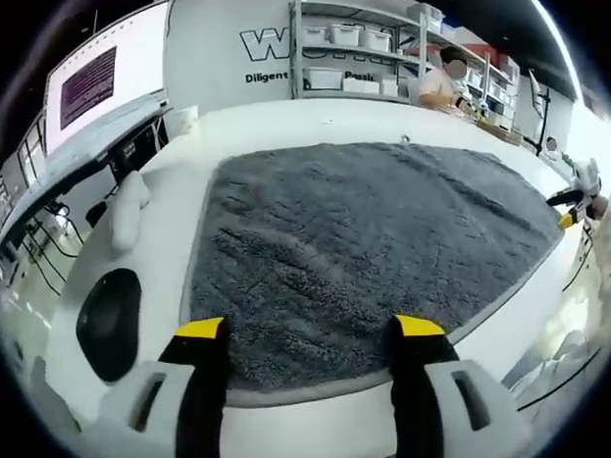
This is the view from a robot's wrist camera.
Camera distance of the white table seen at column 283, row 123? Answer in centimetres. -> 50.6 cm
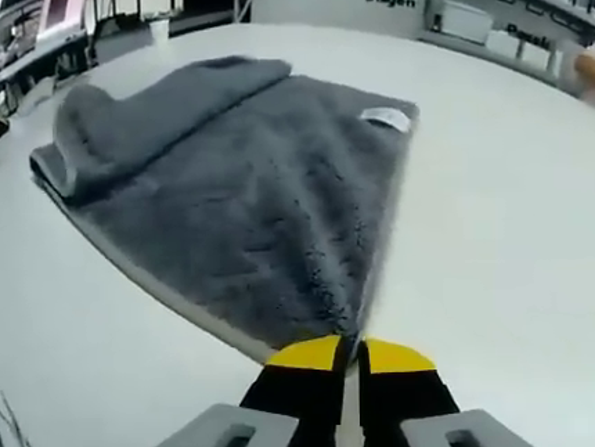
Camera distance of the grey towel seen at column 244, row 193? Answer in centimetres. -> 18.9 cm
